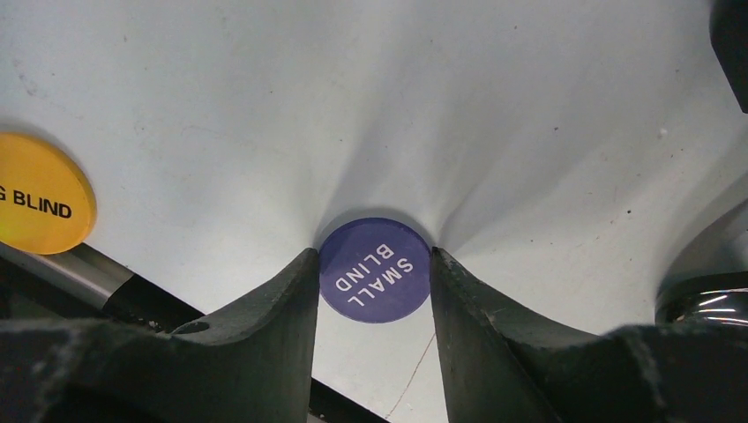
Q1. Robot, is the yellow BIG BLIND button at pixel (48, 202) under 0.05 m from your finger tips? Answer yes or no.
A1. no

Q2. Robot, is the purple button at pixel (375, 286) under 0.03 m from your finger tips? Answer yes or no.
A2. yes

